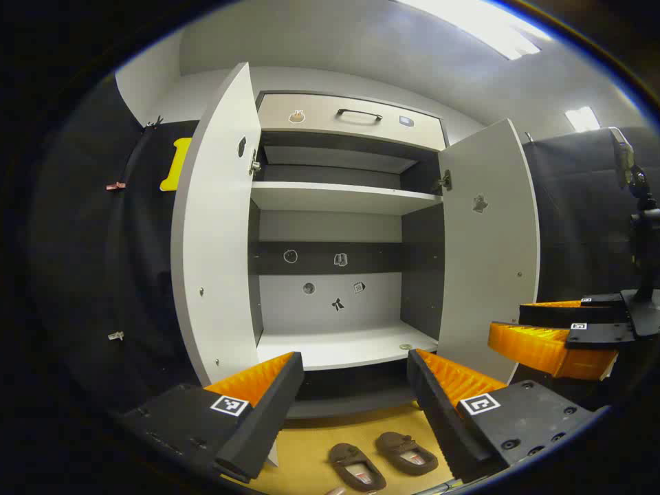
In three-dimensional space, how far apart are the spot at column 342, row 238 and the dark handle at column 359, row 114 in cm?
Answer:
Approximately 45.1 cm
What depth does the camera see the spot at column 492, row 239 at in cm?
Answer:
Approximately 33.4 cm
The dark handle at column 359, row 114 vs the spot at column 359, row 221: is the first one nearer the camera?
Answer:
Yes
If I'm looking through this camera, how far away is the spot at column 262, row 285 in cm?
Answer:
Approximately 69.5 cm
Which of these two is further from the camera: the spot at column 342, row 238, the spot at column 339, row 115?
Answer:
The spot at column 342, row 238
